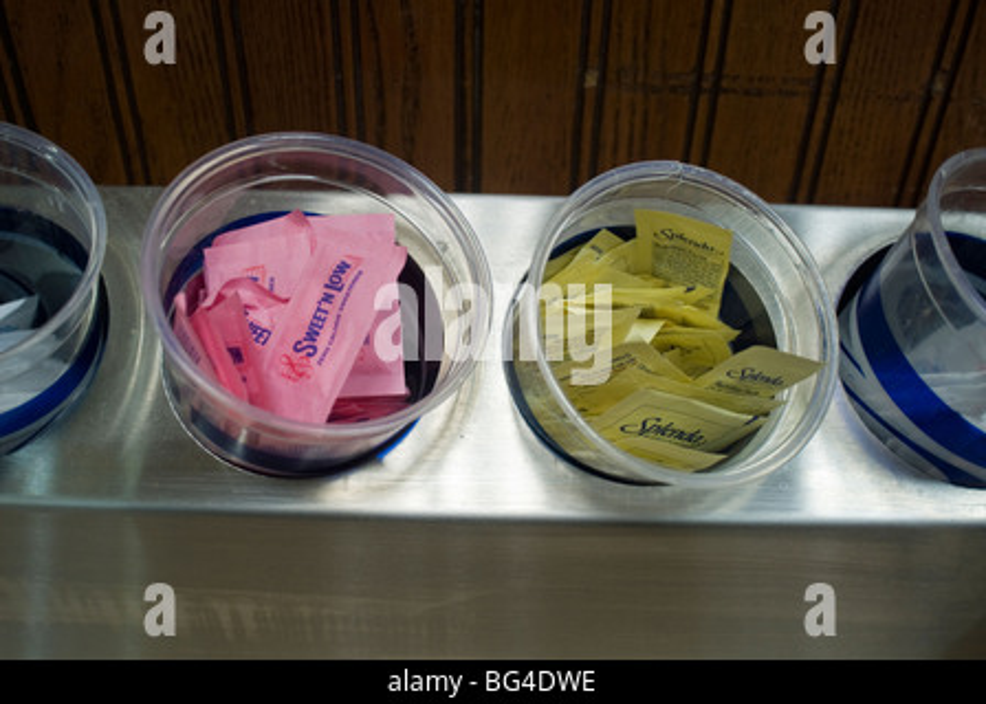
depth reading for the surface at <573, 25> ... 0.663 m
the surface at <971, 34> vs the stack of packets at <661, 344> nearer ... the stack of packets at <661, 344>
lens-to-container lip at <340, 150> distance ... 0.525 m
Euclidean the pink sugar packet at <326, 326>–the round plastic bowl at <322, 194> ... 0.056 m
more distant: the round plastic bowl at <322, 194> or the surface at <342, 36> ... the surface at <342, 36>
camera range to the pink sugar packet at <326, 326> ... 0.507 m
